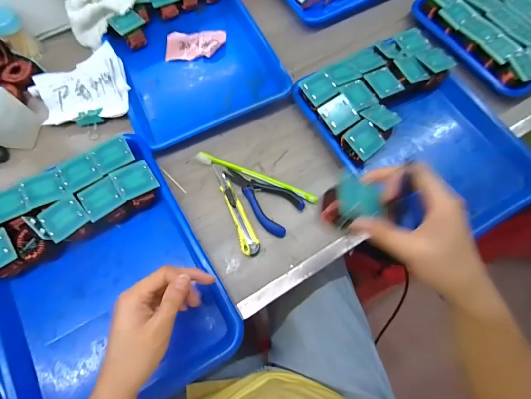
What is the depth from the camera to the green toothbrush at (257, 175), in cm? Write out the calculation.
Opposite edges: (196, 155), (317, 200)
Real size across the line of sight ≈ 18.9 cm
Apparent size = √((317 - 196)² + (200 - 155)²) = 129 px
Focal length ≈ 290 px
Depth = focal length × real size / apparent size = 290 × 18.9 / 129 = 42.5 cm
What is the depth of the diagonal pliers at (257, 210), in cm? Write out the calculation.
Opposite edges: (226, 169), (284, 236)
Real size across the line of sight ≈ 12.6 cm
Apparent size = √((284 - 226)² + (236 - 169)²) = 89 px
Depth = focal length × real size / apparent size = 290 × 12.6 / 89 = 41.1 cm
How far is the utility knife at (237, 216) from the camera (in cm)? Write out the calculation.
Opposite edges: (221, 169), (252, 257)
Real size across the line of sight ≈ 13.1 cm
Apparent size = √((252 - 221)² + (257 - 169)²) = 93 px
Depth = focal length × real size / apparent size = 290 × 13.1 / 93 = 40.8 cm
